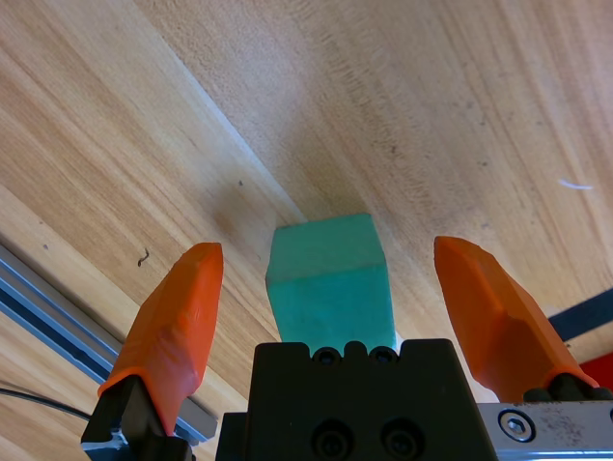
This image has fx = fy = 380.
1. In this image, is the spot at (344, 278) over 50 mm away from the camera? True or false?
true
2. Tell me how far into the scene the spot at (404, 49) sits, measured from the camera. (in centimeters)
12.9 cm
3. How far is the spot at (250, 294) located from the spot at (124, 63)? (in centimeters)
10.6 cm
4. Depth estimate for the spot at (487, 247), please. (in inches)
6.4 in
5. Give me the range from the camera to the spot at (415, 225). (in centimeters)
15.9 cm
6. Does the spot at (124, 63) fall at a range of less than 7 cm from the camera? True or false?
false
